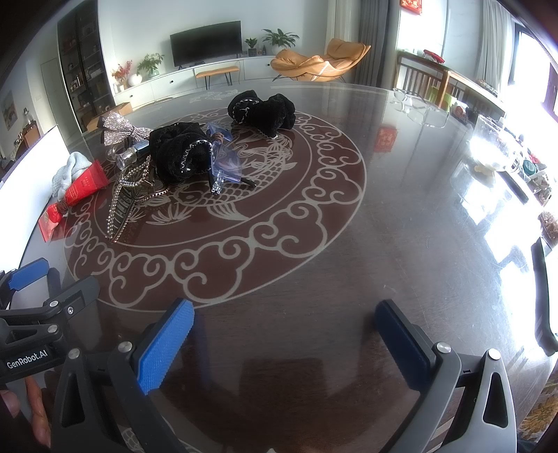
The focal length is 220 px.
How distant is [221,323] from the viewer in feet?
0.359

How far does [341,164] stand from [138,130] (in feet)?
0.821

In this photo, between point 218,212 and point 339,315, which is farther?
point 218,212

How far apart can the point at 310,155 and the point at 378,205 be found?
0.087 metres

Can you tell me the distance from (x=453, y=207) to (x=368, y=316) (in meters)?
0.157

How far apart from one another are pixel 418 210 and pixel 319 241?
101 millimetres

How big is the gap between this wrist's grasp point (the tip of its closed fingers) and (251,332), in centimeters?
3.2

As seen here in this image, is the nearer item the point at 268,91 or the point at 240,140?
the point at 240,140

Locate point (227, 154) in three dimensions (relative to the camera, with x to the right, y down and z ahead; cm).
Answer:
(-4.7, -7.3, 17.1)

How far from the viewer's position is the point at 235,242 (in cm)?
14.2

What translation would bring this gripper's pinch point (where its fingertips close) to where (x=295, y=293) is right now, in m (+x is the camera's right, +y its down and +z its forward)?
(0.007, -0.005, -0.009)

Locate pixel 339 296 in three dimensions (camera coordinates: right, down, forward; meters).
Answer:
(0.033, 0.034, 0.119)

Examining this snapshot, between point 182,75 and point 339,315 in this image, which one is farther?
point 182,75

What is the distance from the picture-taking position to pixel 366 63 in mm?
1732

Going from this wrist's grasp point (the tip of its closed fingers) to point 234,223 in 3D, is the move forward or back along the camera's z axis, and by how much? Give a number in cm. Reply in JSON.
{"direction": "forward", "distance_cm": 2.3}

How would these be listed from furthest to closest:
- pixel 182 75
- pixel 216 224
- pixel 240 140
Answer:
pixel 182 75 > pixel 240 140 > pixel 216 224

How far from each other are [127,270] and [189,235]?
5.7 centimetres

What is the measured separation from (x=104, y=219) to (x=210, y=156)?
5.05 inches

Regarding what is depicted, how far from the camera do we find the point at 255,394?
86 mm

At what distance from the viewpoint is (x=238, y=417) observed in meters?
0.078

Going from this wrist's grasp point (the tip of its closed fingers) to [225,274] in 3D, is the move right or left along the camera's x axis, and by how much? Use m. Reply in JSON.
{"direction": "left", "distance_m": 0.036}

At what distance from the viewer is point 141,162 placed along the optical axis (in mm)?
209

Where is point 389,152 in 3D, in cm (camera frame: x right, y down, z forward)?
(12.9, -10.3, 22.0)

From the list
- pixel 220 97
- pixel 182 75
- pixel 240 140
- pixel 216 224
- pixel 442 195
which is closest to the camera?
pixel 216 224

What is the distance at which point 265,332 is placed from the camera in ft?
0.351

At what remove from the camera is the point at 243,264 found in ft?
0.435

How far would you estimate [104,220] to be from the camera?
15.9 centimetres
